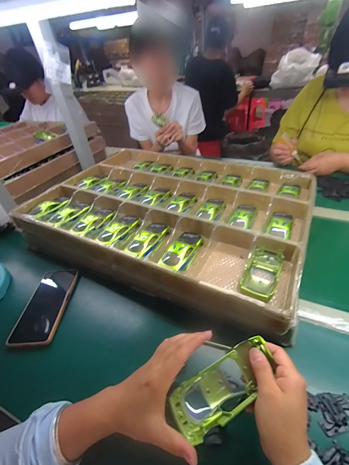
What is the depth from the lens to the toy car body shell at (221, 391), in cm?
26.6
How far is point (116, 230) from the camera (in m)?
0.490
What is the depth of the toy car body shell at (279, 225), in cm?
48.1
